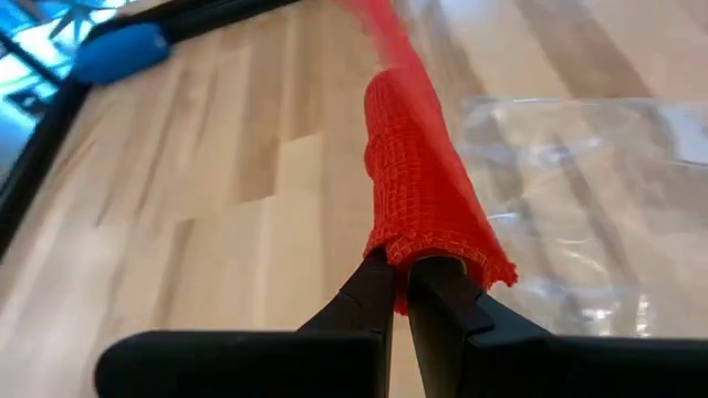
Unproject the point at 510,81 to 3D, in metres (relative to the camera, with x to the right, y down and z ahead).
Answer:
(0.118, -0.094, 0.273)

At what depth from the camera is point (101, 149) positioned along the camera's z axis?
37.6cm

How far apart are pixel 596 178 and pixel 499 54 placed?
136 mm

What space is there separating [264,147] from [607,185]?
0.821 ft

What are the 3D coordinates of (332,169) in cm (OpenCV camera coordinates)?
(-1.9, -2.5, 27.3)

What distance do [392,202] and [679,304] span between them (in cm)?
16.9

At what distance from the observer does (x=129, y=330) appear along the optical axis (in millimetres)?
248

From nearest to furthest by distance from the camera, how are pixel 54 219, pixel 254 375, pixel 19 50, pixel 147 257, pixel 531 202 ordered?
pixel 254 375 → pixel 531 202 → pixel 147 257 → pixel 54 219 → pixel 19 50

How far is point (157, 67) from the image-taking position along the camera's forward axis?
440 millimetres

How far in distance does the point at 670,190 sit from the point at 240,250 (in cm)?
26.9

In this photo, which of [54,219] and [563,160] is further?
[54,219]

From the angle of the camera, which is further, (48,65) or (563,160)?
(48,65)

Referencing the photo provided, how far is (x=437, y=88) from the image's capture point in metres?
0.292

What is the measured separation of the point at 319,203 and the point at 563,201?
0.159 meters

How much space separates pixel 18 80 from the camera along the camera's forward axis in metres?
2.617

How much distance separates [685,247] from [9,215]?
1.754 feet

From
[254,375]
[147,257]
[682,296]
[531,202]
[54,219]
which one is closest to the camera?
[254,375]

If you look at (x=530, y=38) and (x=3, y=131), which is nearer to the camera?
(x=530, y=38)

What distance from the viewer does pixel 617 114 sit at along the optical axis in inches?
9.02

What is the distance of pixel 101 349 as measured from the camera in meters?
0.246

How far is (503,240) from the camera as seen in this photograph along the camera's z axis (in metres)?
0.213

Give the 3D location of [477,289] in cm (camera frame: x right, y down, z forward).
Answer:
(2.5, 1.8, 7.4)

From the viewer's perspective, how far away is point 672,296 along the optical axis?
0.175m
